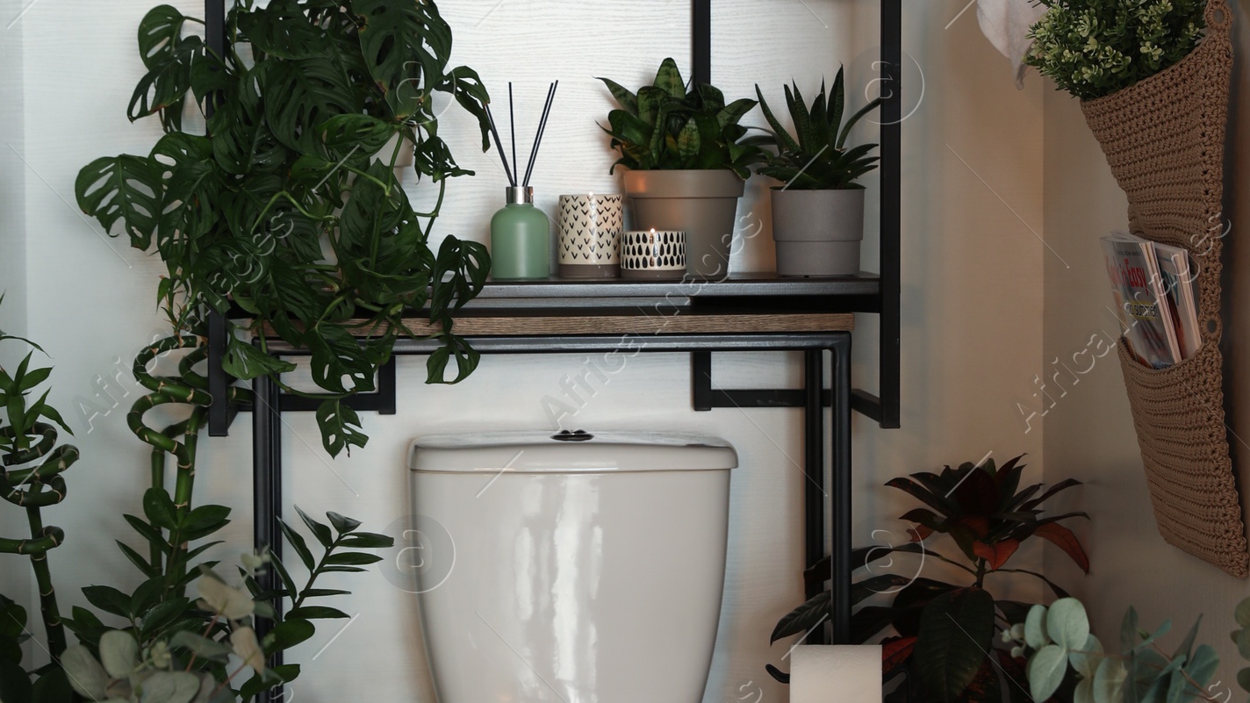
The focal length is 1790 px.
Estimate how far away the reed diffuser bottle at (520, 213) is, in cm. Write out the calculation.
Edge pixels: (553, 81), (546, 281)
Real span ≈ 25.4 cm
Span in pixels = √((553 − 546)² + (281 − 81)²) = 200 px
Depth = focal length × real span ÷ span in pixels = 1790 × 25.4 ÷ 200 = 227.3 cm
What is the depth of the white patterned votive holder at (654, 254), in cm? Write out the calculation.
Edge pixels: (620, 254), (687, 254)
Real span ≈ 8.4 cm
Span in pixels = 687 − 620 = 67 px
Depth = focal length × real span ÷ span in pixels = 1790 × 8.4 ÷ 67 = 224.4 cm
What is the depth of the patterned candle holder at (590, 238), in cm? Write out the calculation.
Edge pixels: (591, 192), (591, 282)
Real span ≈ 11.5 cm
Span in pixels = 282 − 192 = 90 px
Depth = focal length × real span ÷ span in pixels = 1790 × 11.5 ÷ 90 = 228.7 cm
